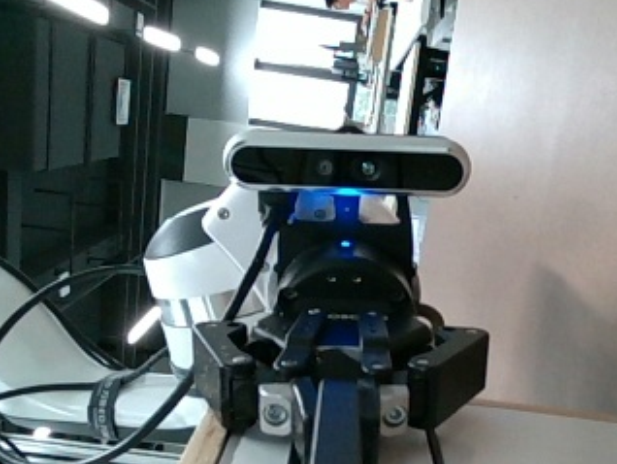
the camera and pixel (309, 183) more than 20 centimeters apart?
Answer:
Yes
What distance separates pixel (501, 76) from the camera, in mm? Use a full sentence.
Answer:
Along the camera's viewing axis, pixel (501, 76) is 854 millimeters out.
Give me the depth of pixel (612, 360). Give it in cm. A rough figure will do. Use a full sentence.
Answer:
The z-distance from the camera to pixel (612, 360) is 41 centimeters.
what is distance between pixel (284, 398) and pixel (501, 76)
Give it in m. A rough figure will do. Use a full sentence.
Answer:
Pixel (501, 76) lies at a distance from pixel (284, 398) of about 0.67 meters.
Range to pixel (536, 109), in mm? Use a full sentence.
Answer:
From the lens, pixel (536, 109) is about 668 millimeters away.
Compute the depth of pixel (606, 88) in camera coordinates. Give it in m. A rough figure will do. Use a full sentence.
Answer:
The distance from the camera to pixel (606, 88) is 0.49 meters.
